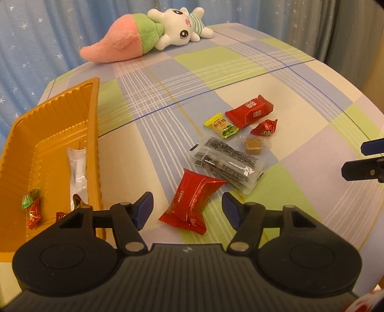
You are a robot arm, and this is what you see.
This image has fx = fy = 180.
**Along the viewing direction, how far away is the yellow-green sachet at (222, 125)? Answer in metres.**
0.242 metres

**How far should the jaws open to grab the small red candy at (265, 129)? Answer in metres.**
0.022 metres

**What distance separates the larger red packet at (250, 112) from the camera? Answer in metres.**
0.233 metres

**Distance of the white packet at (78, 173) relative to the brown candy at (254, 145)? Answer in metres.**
0.229 metres

